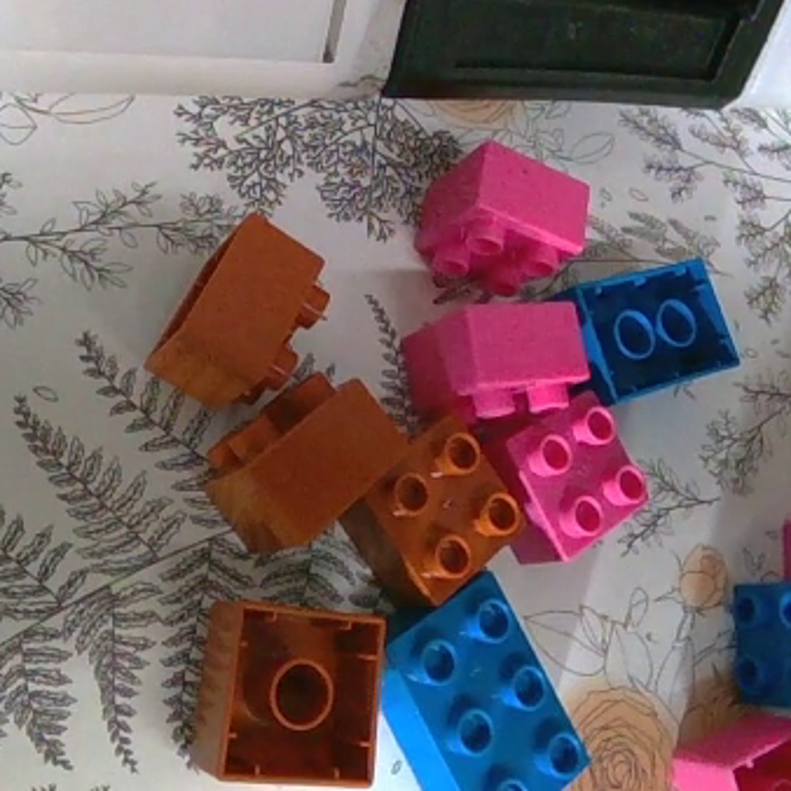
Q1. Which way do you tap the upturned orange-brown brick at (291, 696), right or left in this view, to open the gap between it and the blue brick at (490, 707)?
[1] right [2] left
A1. 2

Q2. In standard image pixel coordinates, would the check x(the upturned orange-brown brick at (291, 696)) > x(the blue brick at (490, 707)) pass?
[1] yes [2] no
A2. 2

